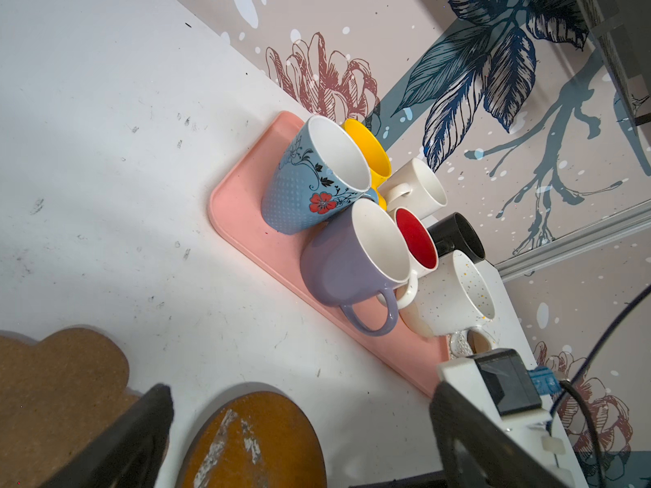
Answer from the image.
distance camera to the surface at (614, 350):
67.3 cm
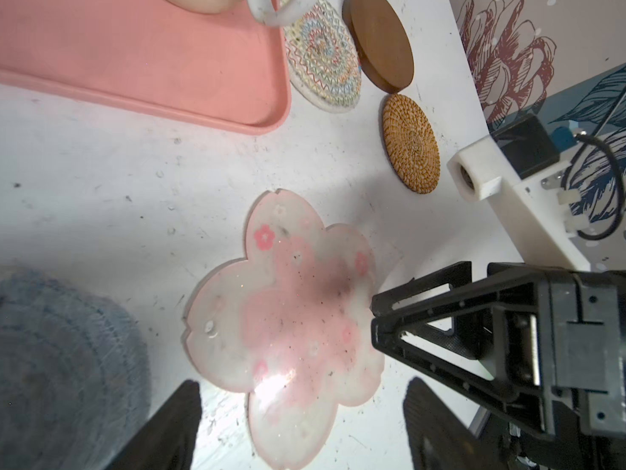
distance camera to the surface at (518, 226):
17.7 cm
